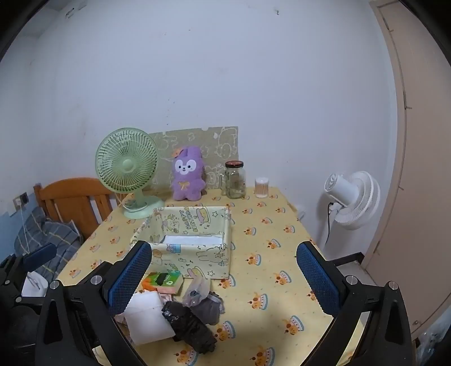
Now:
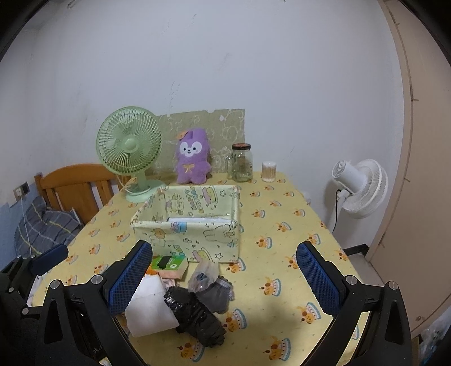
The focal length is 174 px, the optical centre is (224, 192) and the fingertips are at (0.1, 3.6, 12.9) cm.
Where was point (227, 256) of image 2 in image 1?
[218, 273]
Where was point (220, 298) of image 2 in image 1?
[211, 312]
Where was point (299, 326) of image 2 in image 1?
[283, 337]
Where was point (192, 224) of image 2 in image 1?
[186, 246]
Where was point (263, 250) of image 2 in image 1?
[253, 267]
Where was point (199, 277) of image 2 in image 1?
[193, 294]
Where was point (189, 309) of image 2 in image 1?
[184, 321]
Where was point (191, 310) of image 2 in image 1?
[186, 321]
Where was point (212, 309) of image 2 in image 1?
[205, 321]
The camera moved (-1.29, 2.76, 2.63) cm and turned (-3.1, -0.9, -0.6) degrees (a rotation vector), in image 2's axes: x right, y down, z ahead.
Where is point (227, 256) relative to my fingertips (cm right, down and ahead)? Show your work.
Match in image 1: (218, 273)
Lens distortion: small
With the camera's turn undone = (218, 273) rotated by (3.1, 0.9, 0.6) degrees = (220, 262)
Disparity in x = 220 - 227 = -7 px, too small to triangulate
Depth by eye ≈ 30.0 cm
Right of the camera ≈ 0.6 cm
Down from the camera ≈ 11.5 cm
From the fingertips = (right, down, depth) - fingertips = (0.6, 11.5, 30.0) - (0.1, 3.6, 12.9) = (0.5, 7.9, 17.1) cm
Between the fingers? no
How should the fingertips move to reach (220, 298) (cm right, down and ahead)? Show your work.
Match in image 1: (211, 312)
Lens distortion: too large to triangulate
Depth by eye ≈ 21.6 cm
Right of the camera ≈ -0.6 cm
Down from the camera ≈ 15.2 cm
From the fingertips = (right, down, depth) - fingertips = (-0.6, 15.2, 21.6) - (0.1, 3.6, 12.9) = (-0.7, 11.6, 8.7) cm
Between the fingers? no
